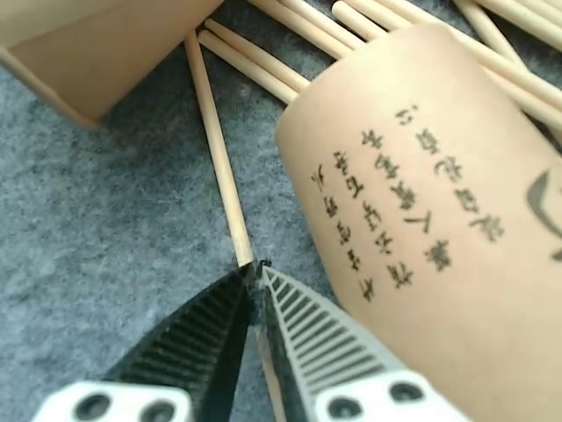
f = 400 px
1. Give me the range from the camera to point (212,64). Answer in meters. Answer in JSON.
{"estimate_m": 0.147}
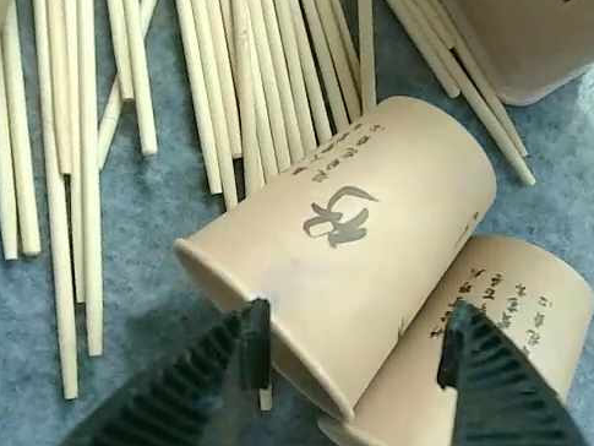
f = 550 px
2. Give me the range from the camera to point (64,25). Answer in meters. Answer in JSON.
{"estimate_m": 0.200}
